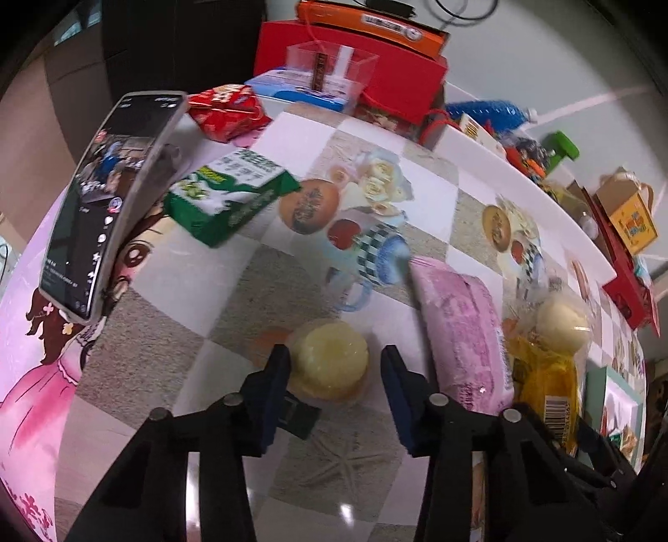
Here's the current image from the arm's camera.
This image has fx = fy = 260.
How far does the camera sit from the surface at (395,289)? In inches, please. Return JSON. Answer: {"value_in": 6.2}
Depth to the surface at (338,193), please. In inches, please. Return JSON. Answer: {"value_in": 7.1}
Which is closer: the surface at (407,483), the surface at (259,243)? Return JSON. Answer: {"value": "surface at (407,483)"}
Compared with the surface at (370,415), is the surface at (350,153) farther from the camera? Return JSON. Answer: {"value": true}
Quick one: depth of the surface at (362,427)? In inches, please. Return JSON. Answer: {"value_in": 4.7}
